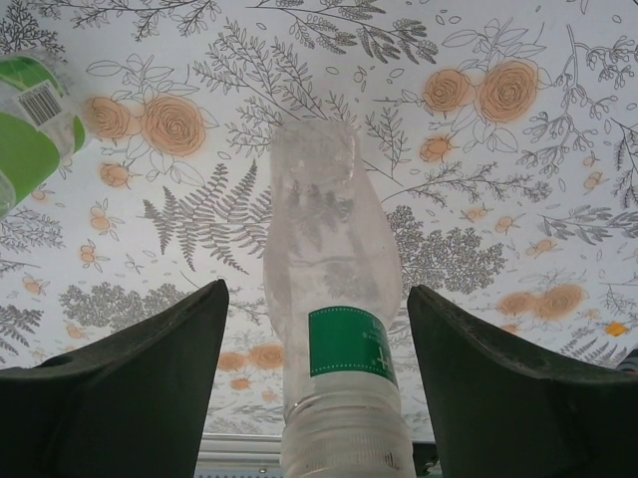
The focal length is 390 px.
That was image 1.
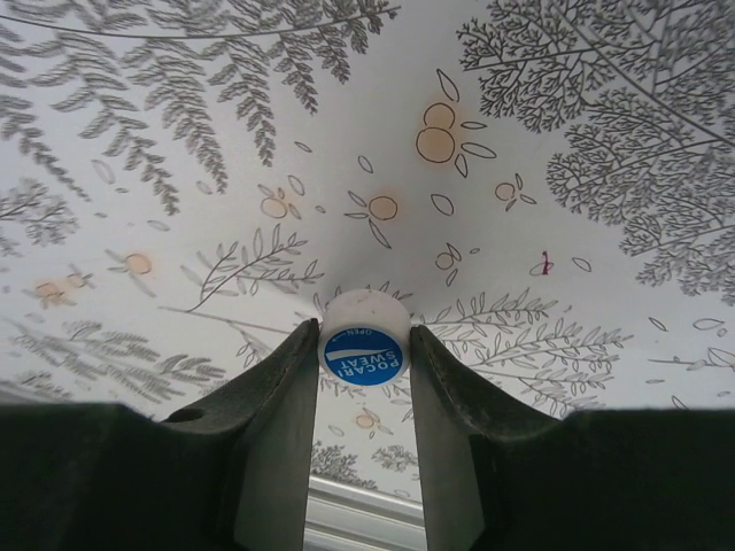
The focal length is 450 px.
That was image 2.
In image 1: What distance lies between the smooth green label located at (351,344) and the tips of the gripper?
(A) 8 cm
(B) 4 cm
B

